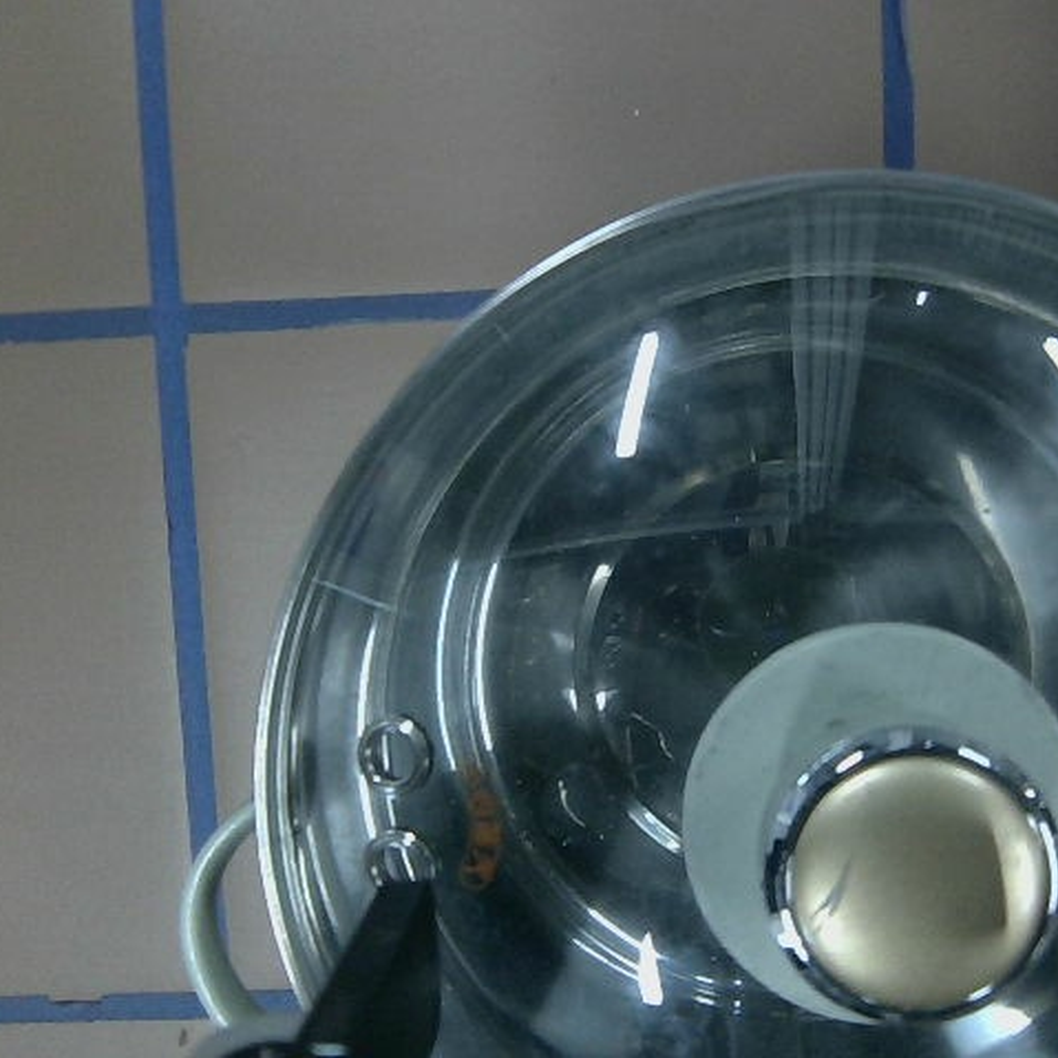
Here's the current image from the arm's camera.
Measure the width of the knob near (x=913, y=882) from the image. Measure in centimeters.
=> 4 cm
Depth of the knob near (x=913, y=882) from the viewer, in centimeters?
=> 14 cm
